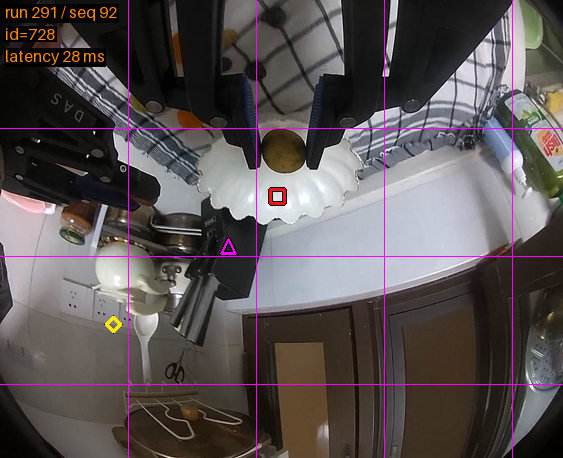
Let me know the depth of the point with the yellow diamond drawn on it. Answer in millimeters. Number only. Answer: 415
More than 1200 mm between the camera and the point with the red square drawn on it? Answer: No.
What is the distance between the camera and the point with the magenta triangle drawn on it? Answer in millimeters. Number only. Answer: 428
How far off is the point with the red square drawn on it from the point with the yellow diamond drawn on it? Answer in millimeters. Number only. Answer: 587
